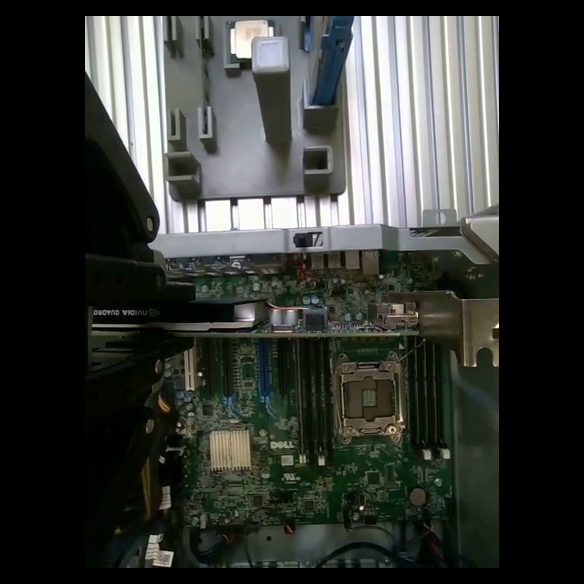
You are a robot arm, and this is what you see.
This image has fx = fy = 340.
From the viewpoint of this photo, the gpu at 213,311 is 0.150m away.
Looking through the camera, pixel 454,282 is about 0.357m away.
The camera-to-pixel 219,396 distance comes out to 0.383m.
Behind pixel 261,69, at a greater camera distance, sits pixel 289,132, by 0.119m.
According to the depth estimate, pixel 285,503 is 0.381m from the camera.
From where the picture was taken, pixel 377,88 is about 0.400m away.
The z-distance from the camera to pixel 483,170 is 0.398m.
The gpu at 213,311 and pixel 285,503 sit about 0.328m from each other.
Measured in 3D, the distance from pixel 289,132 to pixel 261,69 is 0.121m.
